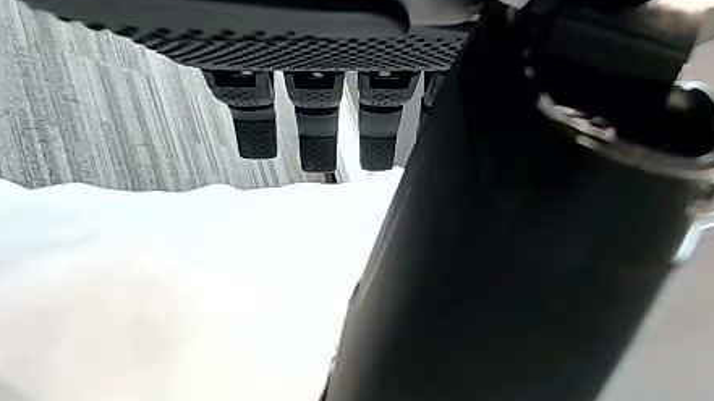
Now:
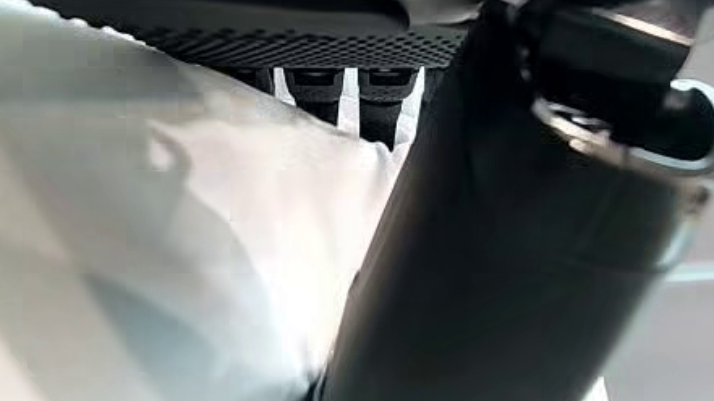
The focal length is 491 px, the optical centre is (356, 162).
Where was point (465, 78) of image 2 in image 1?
on the gripper
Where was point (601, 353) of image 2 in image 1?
on the gripper
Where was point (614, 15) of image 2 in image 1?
moved
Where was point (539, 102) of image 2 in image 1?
on the gripper
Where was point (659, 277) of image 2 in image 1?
on the gripper
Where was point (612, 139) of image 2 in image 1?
on the gripper
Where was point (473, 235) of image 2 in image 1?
on the gripper
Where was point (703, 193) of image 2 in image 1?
on the gripper
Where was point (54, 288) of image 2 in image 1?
out of view
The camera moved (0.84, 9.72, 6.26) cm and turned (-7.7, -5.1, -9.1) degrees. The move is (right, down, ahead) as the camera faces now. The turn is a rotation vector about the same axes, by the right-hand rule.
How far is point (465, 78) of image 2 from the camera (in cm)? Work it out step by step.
Match in image 1: it moves with the camera, so can't triangulate
Depth ≈ 6.4 cm
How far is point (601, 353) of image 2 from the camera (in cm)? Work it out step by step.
Match in image 1: it moves with the camera, so can't triangulate
Depth ≈ 7.1 cm
